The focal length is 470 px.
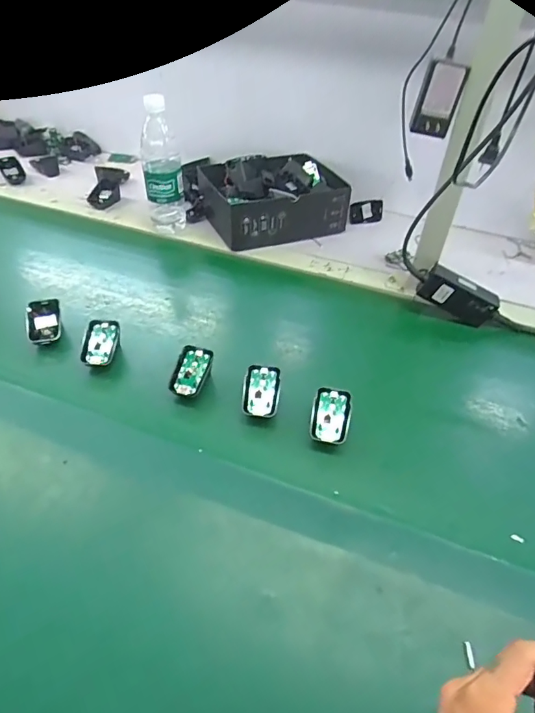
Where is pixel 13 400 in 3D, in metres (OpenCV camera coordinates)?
(-0.326, 0.057, 0.604)

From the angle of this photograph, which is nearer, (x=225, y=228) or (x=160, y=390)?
(x=160, y=390)

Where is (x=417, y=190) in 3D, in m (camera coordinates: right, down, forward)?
(0.267, -0.296, 0.839)

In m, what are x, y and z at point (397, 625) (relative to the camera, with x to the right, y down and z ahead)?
(0.117, 0.241, 0.423)

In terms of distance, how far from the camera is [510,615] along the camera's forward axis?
0.447 meters

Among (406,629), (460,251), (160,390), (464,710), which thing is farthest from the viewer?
(460,251)

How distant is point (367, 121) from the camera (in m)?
0.895

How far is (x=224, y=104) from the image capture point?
1089 mm

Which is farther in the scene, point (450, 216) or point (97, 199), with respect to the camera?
point (97, 199)

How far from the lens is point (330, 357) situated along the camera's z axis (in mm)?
687

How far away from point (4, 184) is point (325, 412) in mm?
903

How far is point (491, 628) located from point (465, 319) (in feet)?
1.472

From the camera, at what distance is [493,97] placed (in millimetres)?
614

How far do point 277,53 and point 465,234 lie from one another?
54.7 centimetres

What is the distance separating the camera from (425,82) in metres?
0.592

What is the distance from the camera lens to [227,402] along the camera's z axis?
2.018ft

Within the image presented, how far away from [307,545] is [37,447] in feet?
1.097

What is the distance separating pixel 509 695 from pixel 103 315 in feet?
2.127

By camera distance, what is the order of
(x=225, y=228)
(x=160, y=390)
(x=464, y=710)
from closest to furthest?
(x=464, y=710) < (x=160, y=390) < (x=225, y=228)

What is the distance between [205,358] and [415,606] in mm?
368

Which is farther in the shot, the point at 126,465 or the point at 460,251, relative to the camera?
the point at 460,251

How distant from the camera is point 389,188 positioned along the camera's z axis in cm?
92.6

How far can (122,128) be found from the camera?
1.142m
